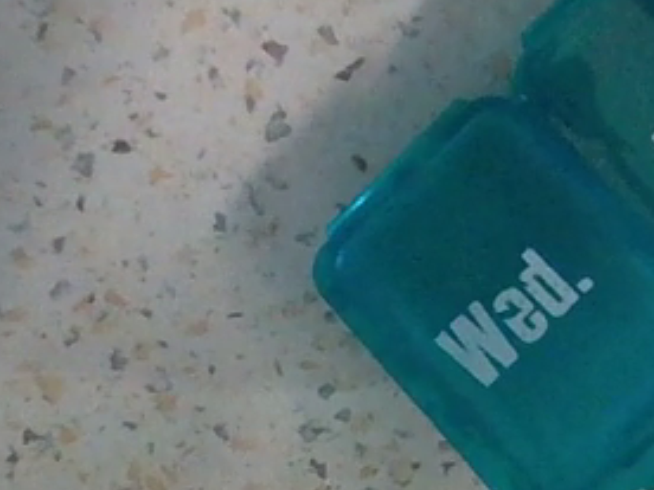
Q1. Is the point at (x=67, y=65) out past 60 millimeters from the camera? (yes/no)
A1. Yes

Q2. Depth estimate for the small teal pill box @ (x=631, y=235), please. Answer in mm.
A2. Roughly 98 millimeters

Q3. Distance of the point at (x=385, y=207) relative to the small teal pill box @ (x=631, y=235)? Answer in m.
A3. Roughly 0.027 meters

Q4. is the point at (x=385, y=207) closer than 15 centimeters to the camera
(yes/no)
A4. Yes

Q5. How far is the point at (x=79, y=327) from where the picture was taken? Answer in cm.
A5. Roughly 12.7 centimeters

